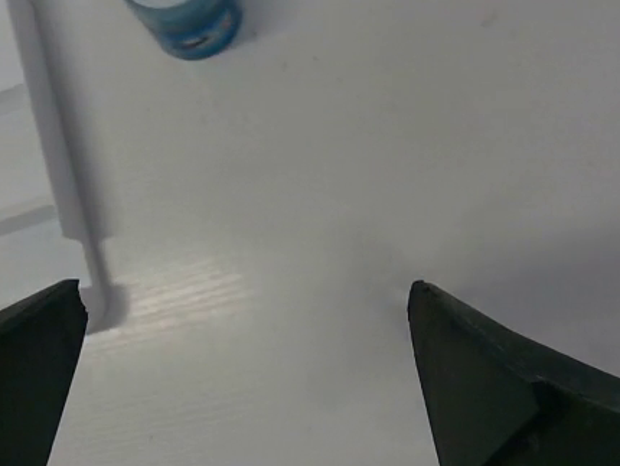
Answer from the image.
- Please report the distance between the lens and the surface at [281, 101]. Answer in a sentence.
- The camera is 36.3 centimeters from the surface at [281, 101].
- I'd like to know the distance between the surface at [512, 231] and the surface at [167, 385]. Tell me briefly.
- approx 23.1 centimeters
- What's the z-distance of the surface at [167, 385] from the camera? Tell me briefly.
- 35.2 centimeters, roughly.
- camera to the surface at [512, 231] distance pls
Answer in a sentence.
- Its depth is about 34.5 centimeters.
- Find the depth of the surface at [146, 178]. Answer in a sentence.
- The surface at [146, 178] sits about 36.5 centimeters away.
